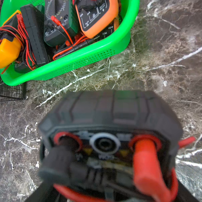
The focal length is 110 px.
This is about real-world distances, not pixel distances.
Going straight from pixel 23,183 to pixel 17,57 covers thirty-eight centimetres.
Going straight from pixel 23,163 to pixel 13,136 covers eleven centimetres.
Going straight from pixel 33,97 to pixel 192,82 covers forty-six centimetres.
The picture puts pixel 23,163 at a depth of forty-one centimetres.
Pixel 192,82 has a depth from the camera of twenty centimetres.
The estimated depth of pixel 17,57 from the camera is twenty-six centimetres.
